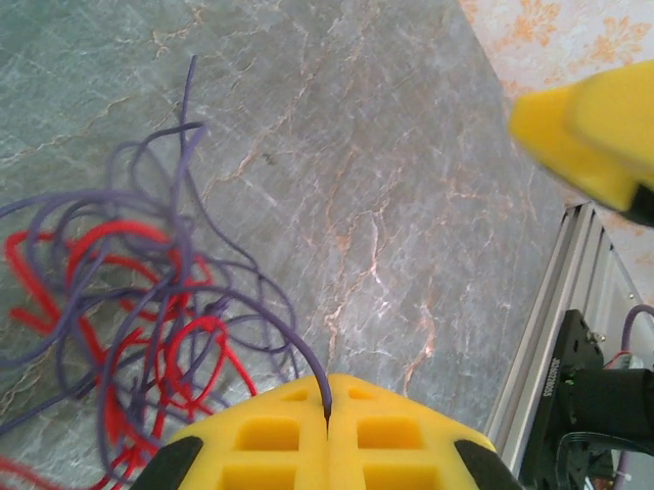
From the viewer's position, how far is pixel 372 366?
0.731 feet

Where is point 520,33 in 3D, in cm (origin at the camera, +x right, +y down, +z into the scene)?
(24.5, -26.3, 49.2)

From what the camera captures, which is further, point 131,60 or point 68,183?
point 131,60

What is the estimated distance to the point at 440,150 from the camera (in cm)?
32.9

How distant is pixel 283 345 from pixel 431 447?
5.30 inches

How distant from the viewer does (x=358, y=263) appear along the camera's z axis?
0.236 m

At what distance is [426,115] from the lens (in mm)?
328

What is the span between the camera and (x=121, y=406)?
0.142 m

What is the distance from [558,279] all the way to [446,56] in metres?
0.258

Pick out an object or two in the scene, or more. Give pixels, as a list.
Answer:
- dark purple cable (268, 302)
- red cable (114, 227)

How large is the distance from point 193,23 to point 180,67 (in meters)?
0.030

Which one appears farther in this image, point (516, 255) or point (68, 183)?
point (516, 255)

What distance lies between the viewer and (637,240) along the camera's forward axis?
1.771 feet

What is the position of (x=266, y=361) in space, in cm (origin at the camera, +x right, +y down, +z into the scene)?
(-2.5, 5.3, 18.3)

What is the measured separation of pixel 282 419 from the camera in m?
0.072

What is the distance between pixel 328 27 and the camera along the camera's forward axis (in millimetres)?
275

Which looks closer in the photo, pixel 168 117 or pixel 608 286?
pixel 168 117

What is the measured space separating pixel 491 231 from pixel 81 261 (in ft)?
1.021
